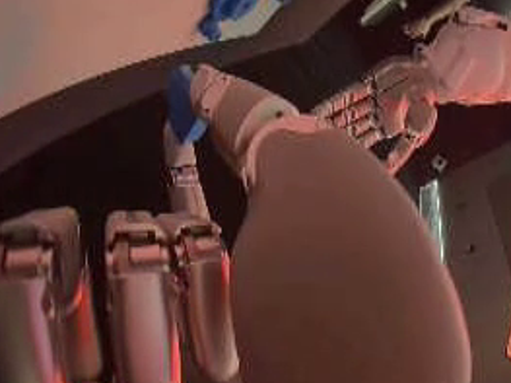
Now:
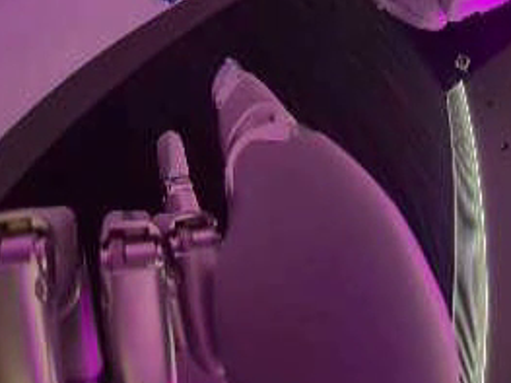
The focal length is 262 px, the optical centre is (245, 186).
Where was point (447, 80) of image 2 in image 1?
[422, 176]
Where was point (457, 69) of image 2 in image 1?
[433, 167]
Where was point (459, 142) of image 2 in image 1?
[427, 239]
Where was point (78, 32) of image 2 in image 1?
[111, 35]
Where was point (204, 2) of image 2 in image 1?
[230, 51]
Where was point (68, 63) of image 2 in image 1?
[89, 66]
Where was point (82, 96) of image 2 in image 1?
[88, 107]
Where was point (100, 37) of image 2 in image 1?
[129, 50]
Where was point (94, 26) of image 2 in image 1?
[128, 35]
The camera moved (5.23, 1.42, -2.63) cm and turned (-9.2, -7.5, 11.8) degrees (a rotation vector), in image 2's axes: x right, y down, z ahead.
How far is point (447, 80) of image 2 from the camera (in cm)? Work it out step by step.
Match in image 1: (422, 176)
Lens distortion: too large to triangulate
Estimated depth: about 226.2 cm
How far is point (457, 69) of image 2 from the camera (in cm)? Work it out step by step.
Match in image 1: (433, 167)
Lens distortion: too large to triangulate
Estimated depth: about 215.9 cm
